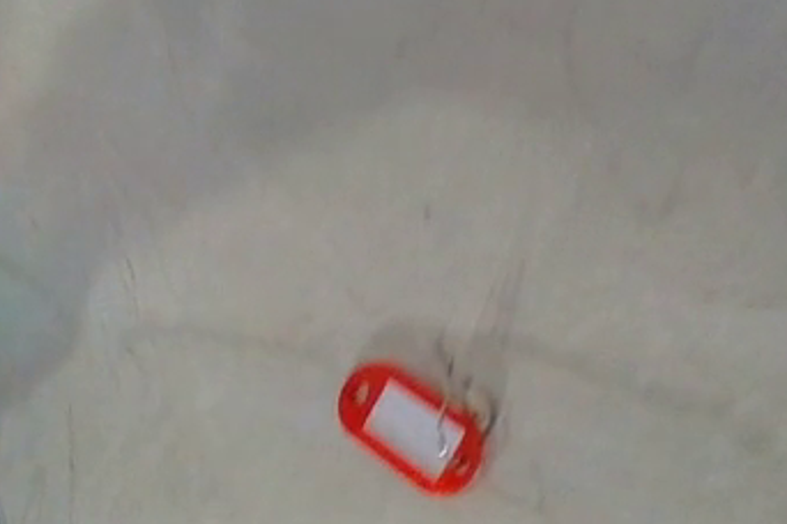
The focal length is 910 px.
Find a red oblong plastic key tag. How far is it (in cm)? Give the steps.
Pixel: (403, 417)
Edge pixels: (387, 463), (437, 388)
Size in the image = √((437 − 387)² + (463 − 388)²) = 90 px
Real size ≈ 2.3 cm
Depth = focal length × real size / size in the image = 910 × 2.3 / 90 = 23.3 cm
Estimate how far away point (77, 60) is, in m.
0.36
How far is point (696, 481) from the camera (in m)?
0.20
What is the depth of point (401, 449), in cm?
23.3
